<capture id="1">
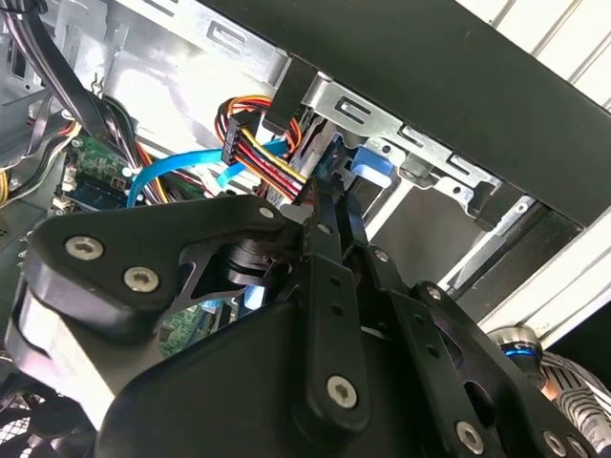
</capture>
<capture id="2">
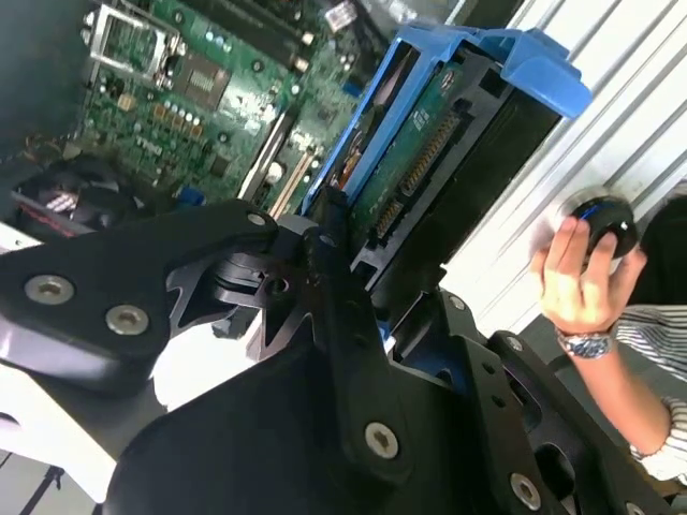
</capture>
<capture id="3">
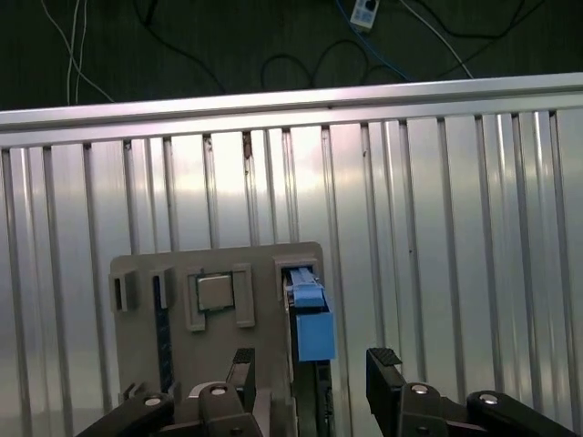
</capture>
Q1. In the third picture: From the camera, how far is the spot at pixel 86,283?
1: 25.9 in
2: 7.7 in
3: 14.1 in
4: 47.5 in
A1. 3: 14.1 in

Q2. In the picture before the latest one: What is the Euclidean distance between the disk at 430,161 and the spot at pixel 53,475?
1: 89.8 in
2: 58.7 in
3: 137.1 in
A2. 2: 58.7 in

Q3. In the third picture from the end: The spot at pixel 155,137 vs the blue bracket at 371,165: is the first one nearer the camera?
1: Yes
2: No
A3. 2: No

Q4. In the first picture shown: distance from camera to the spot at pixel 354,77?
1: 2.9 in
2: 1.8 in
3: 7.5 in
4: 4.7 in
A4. 4: 4.7 in

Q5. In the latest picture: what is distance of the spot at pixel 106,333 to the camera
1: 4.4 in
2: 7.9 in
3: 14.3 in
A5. 3: 14.3 in

